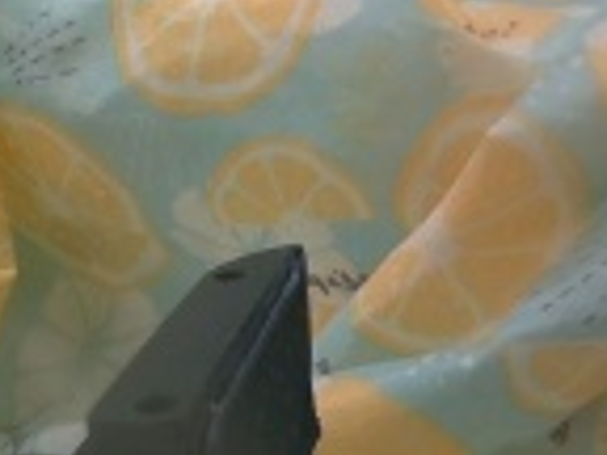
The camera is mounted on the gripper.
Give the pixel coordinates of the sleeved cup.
I don't see any sleeved cup in this image.
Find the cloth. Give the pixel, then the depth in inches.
(486, 128), 6 in
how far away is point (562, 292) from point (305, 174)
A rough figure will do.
2 in.
